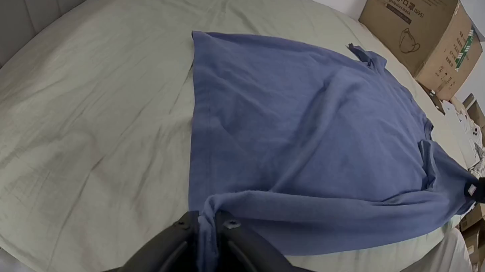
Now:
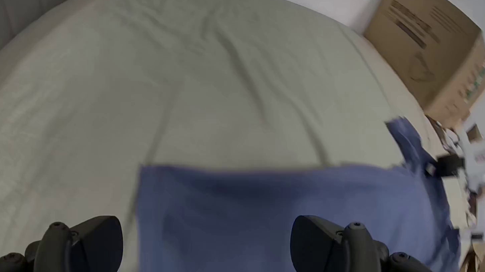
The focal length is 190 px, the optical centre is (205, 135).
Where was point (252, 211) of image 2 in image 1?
[263, 81]
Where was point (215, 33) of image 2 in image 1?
[231, 9]
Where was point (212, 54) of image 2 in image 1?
[231, 19]
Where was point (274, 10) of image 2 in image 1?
out of view
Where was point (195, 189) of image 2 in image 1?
[229, 68]
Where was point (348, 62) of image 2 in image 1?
[336, 33]
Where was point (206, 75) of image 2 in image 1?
[229, 27]
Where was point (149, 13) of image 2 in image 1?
out of view
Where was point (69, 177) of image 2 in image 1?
[146, 65]
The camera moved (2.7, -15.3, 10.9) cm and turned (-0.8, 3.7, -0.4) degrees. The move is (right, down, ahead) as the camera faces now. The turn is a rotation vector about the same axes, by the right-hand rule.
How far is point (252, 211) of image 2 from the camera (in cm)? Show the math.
Match in image 1: (263, 81)
Lens distortion: too large to triangulate
Estimated depth ≈ 16.1 cm
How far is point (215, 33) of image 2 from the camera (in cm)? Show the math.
Match in image 1: (231, 9)
Lens distortion: too large to triangulate
Estimated depth ≈ 34.1 cm
